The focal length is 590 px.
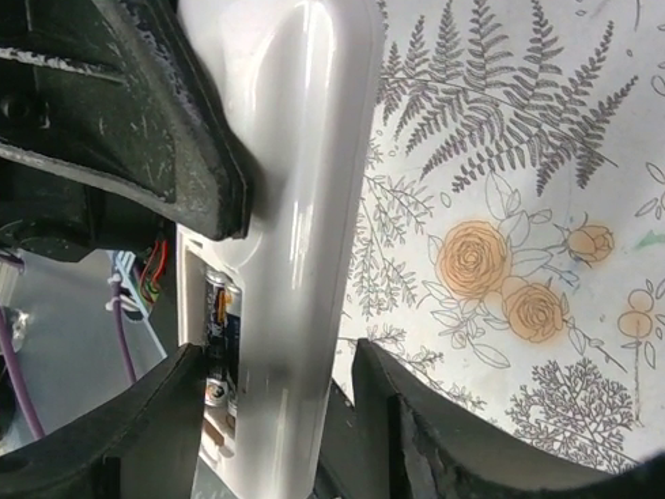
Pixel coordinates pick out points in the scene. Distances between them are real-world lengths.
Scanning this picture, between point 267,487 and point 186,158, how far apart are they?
87mm

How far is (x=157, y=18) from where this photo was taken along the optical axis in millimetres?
105

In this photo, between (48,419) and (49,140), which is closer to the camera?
(49,140)

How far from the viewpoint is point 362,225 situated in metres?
0.355

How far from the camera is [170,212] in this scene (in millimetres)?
113

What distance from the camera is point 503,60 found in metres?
0.301

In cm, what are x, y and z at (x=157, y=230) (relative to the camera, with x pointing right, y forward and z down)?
(-14.8, 48.3, -1.6)

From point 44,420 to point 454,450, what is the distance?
712 mm

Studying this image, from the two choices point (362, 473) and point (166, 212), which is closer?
point (166, 212)

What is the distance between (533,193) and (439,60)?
9.4 cm

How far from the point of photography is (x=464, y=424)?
9.0 centimetres

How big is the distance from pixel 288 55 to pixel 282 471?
0.098 meters

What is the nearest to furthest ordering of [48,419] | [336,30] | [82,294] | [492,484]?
[492,484]
[336,30]
[82,294]
[48,419]

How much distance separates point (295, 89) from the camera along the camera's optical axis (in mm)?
99

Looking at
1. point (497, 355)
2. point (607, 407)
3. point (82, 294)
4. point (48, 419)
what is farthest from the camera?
point (48, 419)

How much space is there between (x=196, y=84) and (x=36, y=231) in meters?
0.341

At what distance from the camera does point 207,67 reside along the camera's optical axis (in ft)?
0.349

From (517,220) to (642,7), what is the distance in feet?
0.331

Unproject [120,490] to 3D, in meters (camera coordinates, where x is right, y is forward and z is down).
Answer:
(-0.026, 0.067, 0.029)

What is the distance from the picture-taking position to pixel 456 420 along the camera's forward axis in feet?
0.300

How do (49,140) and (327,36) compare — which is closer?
(327,36)

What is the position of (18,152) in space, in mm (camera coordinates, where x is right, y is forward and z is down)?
(-72, 130, -22)

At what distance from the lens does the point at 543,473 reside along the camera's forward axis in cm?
6.6
